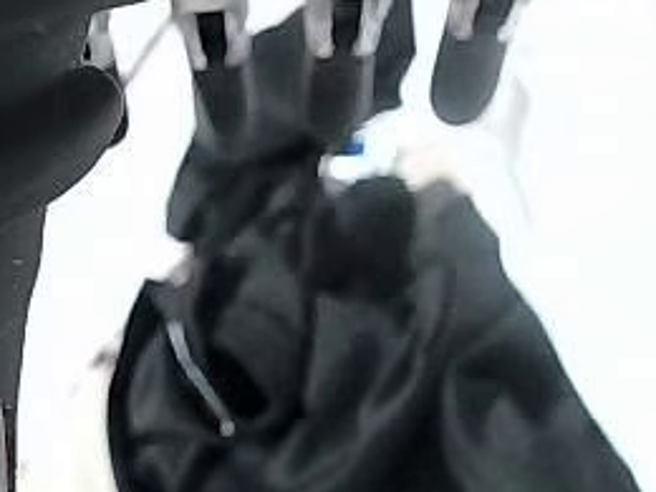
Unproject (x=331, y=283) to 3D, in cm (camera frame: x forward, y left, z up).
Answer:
(33.6, -0.2, -1.6)

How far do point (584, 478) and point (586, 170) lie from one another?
112 millimetres

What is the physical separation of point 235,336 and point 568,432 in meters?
0.147

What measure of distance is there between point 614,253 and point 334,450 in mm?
114

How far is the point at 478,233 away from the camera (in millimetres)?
313

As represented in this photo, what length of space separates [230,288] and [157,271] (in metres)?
0.170

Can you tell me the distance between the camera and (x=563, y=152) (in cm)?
31.2

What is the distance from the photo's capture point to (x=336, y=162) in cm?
39.5

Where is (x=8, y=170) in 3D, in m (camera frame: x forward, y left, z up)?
(0.062, 0.026, 0.006)

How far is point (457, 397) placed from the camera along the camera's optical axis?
27.1 centimetres

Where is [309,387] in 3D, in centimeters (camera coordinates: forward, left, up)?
(30.8, 0.7, -5.5)

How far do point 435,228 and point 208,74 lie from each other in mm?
170

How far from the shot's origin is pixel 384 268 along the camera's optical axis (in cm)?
32.9

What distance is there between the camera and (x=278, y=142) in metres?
0.424

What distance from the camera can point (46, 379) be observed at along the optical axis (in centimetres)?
59.3

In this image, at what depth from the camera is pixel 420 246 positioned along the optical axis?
0.327 m

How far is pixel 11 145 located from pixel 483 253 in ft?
0.838

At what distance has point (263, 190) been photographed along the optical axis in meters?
0.416
